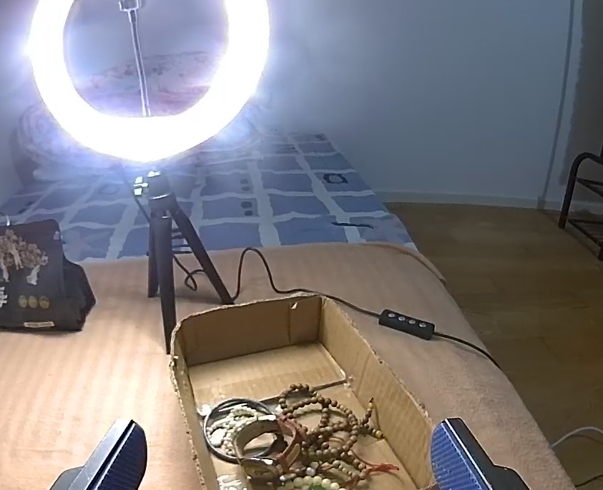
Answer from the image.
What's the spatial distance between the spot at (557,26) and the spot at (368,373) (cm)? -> roughly 201.9 centimeters
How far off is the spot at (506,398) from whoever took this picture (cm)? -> roughly 42.6 centimeters
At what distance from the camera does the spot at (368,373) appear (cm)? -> roughly 39.8 centimeters
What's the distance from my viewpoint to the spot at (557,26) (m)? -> roughly 1.608 meters
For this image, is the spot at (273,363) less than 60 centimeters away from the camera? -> yes
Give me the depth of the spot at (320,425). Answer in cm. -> roughly 37.6 centimeters
